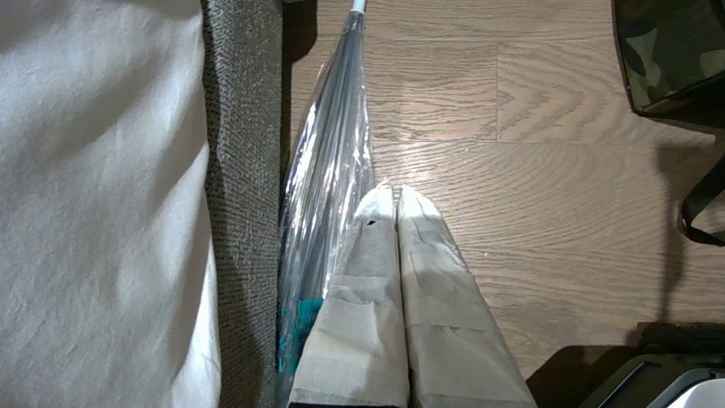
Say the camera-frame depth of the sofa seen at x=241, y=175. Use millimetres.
345 mm.
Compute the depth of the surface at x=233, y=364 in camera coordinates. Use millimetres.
328 mm.
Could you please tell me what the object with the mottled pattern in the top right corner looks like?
A camouflage-patterned bag or box
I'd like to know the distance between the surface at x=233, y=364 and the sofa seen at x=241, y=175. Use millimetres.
132 mm.
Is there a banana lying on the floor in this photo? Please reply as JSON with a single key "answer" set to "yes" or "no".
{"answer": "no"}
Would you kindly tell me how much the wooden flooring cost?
I'm sorry, but the cost of the flooring can't be told from a photo.
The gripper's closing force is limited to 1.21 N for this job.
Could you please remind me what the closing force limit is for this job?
1.21 N
